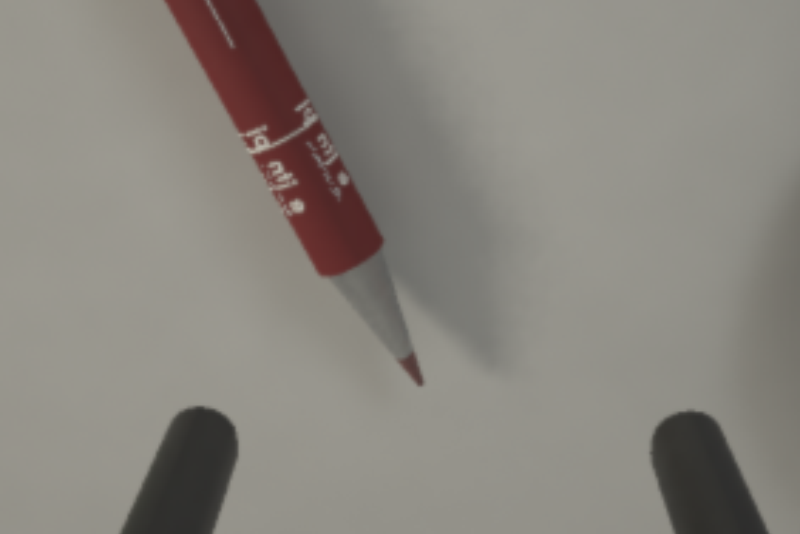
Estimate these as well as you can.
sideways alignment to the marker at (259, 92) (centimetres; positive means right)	-4.2
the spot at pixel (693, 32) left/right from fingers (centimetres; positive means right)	5.9
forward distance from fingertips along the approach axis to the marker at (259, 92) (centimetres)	8.4
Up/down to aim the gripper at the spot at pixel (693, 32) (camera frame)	up
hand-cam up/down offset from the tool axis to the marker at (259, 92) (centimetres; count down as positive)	-3.2
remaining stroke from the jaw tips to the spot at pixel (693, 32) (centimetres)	10.0
